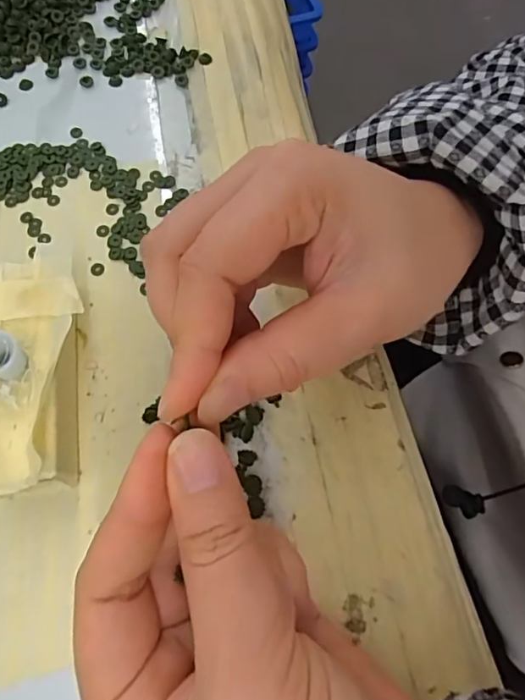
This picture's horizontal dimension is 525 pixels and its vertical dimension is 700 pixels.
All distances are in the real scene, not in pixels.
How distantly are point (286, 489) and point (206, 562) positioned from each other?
0.08m

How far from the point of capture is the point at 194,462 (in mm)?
149

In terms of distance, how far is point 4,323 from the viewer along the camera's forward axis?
0.19m

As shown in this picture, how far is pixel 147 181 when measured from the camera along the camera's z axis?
0.797 ft

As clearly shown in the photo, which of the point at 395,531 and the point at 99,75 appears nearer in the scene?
the point at 395,531

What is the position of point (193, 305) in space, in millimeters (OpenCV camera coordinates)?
(-19, -14, 144)

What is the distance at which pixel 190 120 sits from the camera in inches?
9.99

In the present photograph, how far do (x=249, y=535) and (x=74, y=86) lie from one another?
0.772 feet

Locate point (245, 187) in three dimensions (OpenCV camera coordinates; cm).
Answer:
(-0.6, -4.9, 14.9)

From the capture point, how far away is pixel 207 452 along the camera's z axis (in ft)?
0.49

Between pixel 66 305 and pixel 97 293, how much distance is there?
0.126ft

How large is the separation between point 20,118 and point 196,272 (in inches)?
7.01

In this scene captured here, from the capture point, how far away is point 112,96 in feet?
0.84

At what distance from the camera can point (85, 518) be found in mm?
204

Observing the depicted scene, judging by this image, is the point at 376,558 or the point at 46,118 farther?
the point at 46,118

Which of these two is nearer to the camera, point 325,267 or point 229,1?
point 325,267

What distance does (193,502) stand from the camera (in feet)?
0.48

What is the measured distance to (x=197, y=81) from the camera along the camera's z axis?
25.8cm

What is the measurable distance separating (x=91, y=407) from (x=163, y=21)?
218 millimetres

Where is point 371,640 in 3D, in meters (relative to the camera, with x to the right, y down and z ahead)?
(0.034, 0.092, 0.204)

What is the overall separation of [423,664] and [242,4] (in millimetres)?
312

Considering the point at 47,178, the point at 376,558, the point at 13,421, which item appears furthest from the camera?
the point at 47,178

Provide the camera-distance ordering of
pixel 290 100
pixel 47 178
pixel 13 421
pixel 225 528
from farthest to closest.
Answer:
pixel 290 100
pixel 47 178
pixel 13 421
pixel 225 528
